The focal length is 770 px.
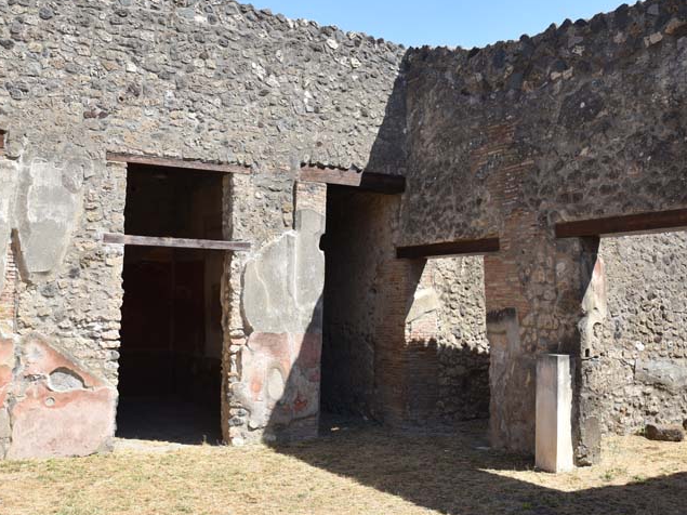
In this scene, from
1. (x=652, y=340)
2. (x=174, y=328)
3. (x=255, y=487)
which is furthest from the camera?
(x=174, y=328)

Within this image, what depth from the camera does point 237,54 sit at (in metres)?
9.14

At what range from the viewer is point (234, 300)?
29.6 ft

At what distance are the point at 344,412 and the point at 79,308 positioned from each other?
15.3ft

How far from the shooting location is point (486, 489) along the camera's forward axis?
7.05 m

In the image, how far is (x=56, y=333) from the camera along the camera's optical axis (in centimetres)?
796

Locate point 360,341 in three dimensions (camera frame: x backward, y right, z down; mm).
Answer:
(-11087, 243, 1199)

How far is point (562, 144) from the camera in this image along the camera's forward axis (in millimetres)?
8037

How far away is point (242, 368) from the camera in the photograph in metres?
9.06

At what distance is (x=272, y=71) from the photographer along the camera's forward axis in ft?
30.8

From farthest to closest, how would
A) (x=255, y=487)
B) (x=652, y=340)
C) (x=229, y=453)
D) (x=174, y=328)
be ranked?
1. (x=174, y=328)
2. (x=652, y=340)
3. (x=229, y=453)
4. (x=255, y=487)

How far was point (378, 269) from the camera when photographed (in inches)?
423

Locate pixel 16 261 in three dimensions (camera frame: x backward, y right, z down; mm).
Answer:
(-7774, -3354, 38)

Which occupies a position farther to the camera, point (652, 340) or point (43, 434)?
point (652, 340)

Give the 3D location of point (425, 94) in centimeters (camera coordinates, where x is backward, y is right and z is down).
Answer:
(-1005, 107, -213)

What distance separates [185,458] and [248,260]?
7.71ft

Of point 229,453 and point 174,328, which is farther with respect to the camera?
point 174,328

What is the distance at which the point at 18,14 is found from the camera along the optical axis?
786 centimetres

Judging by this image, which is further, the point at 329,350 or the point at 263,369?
the point at 329,350

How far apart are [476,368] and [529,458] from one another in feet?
9.50

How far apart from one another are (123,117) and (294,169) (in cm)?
217

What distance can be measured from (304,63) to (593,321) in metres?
4.64

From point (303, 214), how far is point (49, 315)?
127 inches
